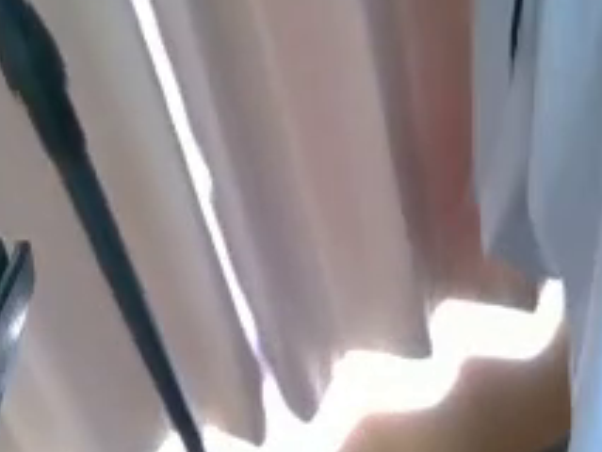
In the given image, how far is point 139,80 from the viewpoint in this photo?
0.78 meters

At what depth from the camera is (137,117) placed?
80.1 cm

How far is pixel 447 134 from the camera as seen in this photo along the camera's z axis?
980mm

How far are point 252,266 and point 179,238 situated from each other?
0.319ft

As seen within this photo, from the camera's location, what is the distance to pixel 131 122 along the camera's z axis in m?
0.81

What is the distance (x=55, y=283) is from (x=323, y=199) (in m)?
0.29

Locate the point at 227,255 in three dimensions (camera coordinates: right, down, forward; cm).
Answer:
(-7.4, 3.1, 93.2)

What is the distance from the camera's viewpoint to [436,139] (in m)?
0.97

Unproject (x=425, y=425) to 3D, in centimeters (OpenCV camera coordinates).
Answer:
(16.4, 26.1, 118.1)

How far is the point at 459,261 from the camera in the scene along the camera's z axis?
112.7cm

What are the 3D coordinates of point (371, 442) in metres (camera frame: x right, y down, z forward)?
(0.093, 0.283, 1.177)

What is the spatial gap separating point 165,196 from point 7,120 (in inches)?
6.20

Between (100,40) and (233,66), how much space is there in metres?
0.12

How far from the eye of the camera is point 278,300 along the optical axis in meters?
1.01

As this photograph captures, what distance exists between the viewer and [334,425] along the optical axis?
118.1 centimetres

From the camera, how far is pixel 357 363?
3.762 ft

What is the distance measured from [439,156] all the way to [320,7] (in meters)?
0.25
